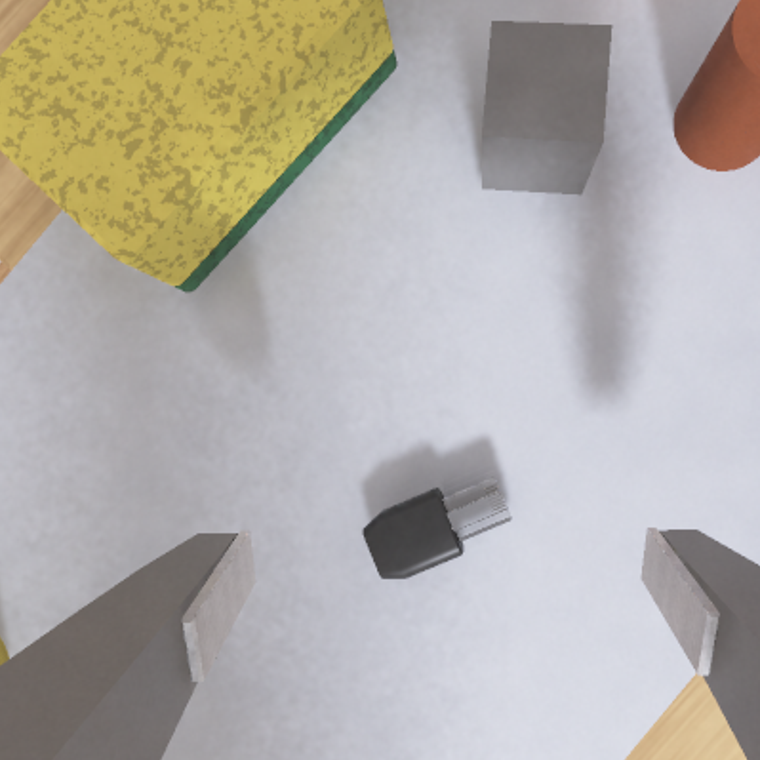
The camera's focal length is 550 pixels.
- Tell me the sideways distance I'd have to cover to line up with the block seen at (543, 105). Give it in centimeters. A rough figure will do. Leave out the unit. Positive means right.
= 2
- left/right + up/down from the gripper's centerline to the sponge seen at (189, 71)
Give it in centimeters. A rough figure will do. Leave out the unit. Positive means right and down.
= -6, -10
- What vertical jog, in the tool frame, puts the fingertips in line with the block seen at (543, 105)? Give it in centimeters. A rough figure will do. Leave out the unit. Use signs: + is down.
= -9
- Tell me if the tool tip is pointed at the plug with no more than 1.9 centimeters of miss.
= yep
